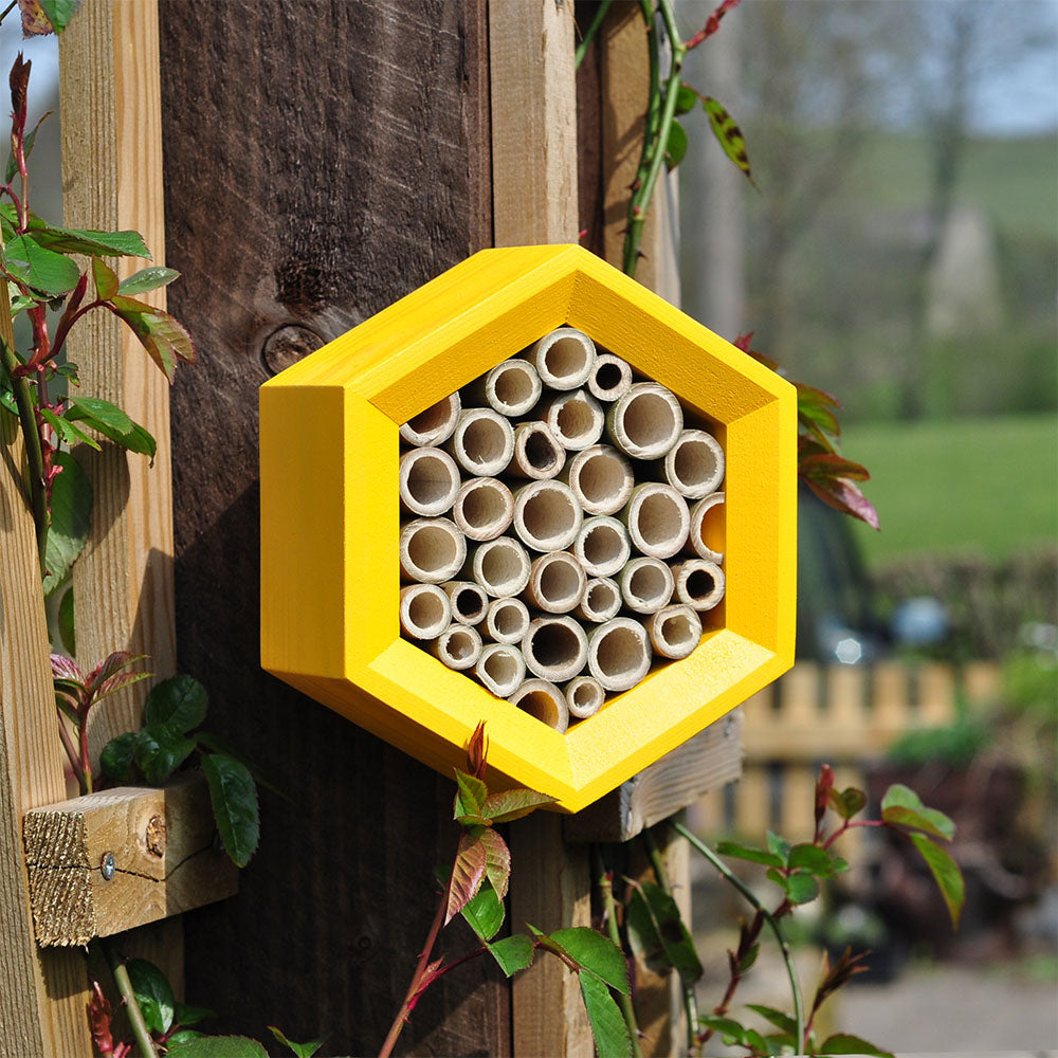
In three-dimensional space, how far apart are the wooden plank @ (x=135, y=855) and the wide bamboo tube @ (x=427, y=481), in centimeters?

14.9 centimetres

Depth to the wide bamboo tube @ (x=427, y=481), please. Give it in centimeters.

59.3 centimetres

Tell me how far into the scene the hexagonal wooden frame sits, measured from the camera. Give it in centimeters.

56.2 centimetres

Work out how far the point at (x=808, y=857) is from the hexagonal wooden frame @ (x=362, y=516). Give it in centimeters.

23.8 centimetres

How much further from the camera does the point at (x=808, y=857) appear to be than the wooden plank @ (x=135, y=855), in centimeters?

10.1 centimetres

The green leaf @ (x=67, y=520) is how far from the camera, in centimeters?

62.3 centimetres

